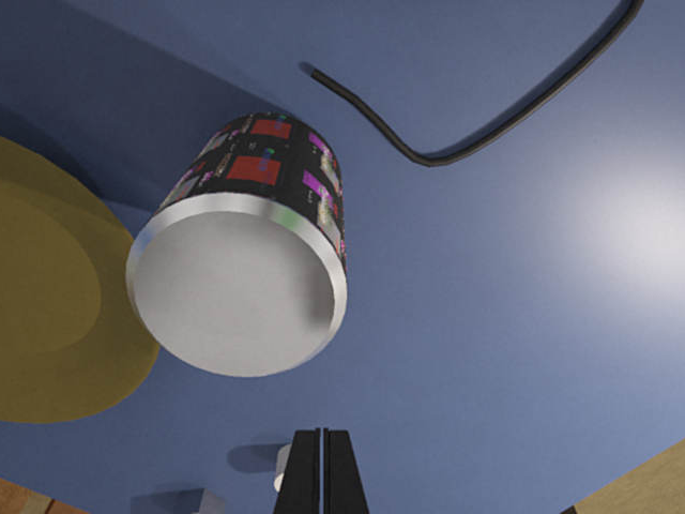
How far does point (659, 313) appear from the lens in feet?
0.989

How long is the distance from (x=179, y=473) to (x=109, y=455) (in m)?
0.054

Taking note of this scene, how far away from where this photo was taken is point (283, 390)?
32.9cm

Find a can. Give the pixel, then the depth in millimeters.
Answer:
(246, 252), 149 millimeters

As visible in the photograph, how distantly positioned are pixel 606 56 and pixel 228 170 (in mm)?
184

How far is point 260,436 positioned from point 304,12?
27.9 cm

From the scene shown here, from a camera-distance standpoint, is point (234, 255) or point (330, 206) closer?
point (234, 255)

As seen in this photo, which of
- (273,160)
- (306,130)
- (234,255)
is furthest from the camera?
(306,130)

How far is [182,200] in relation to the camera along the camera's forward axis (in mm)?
144

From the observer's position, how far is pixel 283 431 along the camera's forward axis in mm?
349

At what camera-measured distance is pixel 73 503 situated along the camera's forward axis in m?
0.389

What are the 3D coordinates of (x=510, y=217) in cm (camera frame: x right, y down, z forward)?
(9.1, -2.1, 26.7)

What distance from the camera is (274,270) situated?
0.153m

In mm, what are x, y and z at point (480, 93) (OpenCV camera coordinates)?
(66, -78, 234)

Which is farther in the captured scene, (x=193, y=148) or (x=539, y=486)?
(x=539, y=486)

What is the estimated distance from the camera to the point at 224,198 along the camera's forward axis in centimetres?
14.3

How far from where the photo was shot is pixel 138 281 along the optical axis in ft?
0.504

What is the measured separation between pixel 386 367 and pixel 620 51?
0.216 metres
